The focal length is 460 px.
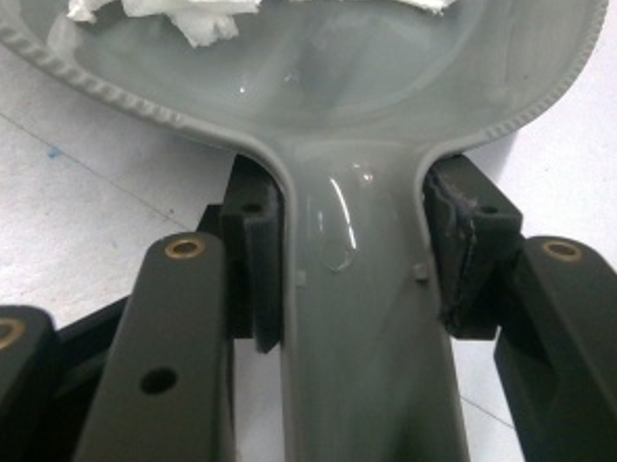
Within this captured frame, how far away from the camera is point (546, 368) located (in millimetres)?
64

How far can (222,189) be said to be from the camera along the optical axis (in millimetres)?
114

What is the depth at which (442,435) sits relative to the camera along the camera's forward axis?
7.0cm

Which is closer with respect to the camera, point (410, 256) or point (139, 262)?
point (410, 256)

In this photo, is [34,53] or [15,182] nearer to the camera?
[34,53]

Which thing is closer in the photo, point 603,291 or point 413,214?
point 603,291

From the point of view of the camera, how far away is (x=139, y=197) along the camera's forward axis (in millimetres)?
108

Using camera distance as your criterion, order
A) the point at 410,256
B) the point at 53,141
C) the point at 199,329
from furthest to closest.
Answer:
1. the point at 53,141
2. the point at 410,256
3. the point at 199,329

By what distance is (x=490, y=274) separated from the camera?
0.251ft

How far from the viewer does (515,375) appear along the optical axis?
0.075m

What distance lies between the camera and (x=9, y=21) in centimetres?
7.6

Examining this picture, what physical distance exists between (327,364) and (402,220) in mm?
31

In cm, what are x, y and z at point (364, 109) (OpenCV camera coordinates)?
(1.5, -3.1, 11.6)

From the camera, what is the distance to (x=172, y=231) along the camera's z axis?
0.109 metres

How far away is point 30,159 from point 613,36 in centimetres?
19.4

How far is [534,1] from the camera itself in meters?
0.121

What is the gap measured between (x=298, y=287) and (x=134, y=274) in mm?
45

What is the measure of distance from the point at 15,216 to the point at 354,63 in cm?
8.9

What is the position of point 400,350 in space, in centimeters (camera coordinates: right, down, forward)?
(1.6, 2.0, 7.8)

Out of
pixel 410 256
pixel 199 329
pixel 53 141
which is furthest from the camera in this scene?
pixel 53 141

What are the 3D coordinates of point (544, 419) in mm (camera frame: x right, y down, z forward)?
(33, 27, 64)

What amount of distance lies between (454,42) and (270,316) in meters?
0.093

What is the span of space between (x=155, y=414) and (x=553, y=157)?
143 mm
